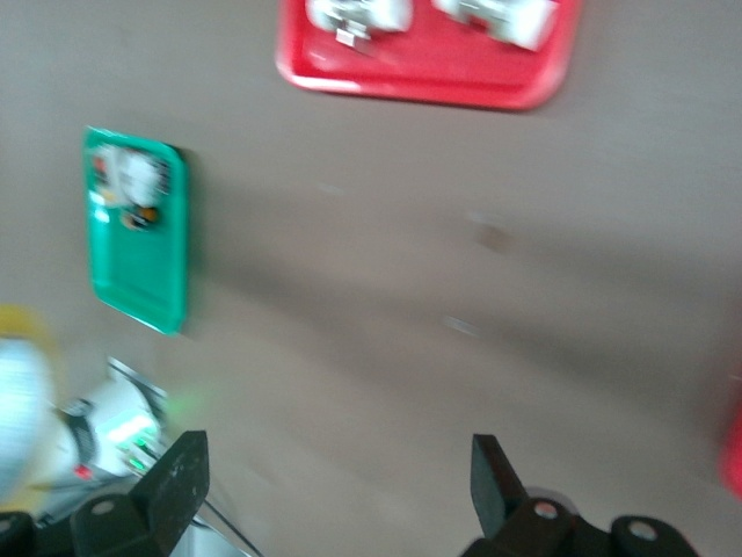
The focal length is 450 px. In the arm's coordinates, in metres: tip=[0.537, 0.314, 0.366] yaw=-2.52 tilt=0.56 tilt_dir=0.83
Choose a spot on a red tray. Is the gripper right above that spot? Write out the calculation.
Red tray: at (446, 63)
Going straight down, the gripper lands at: (545, 266)
Error right in the picture: about -0.114 m
Error up in the picture: about 0.213 m
Picture right, in the arm's axes = (cos(yaw), sin(yaw)) = (cos(-2.52), sin(-2.52)) = (-0.813, -0.582)
Picture up, in the arm's axes = (-sin(yaw), cos(yaw)) = (0.582, -0.813)
Move = error right * picture right + error up * picture up = -0.114 * (-0.813, -0.582) + 0.213 * (0.582, -0.813) = (0.217, -0.107) m
New position = tip + move = (0.537, 0.314) + (0.217, -0.107) = (0.754, 0.207) m
Distance to move = sqrt(0.217^2 + (-0.107)^2) = 0.242 m
Lined up (within 0.02 m)? 0.242 >= 0.02, so no
